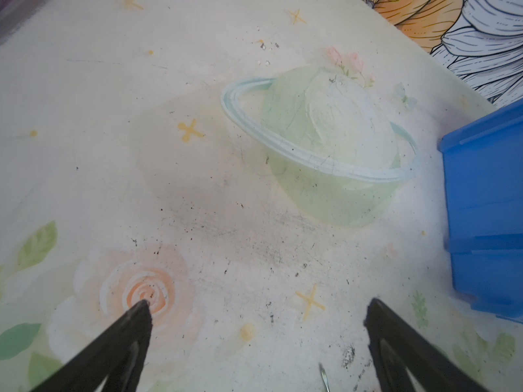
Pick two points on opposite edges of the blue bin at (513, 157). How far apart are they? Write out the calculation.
True size ≈ 21.3 cm
Edges: (510, 105), (510, 318)
Size in the image = 318 − 105 = 213 px
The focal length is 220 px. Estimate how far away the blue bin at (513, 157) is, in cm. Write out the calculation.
Distance = focal length × true size ÷ size in the image = 220 × 21.3 ÷ 213 = 22.0 cm
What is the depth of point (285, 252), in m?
0.208
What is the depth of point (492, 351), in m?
0.264
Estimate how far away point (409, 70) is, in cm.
35.1
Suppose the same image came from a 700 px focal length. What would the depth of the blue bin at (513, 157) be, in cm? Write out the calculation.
Distance = focal length × true size ÷ size in the image = 700 × 21.3 ÷ 213 = 70.0 cm
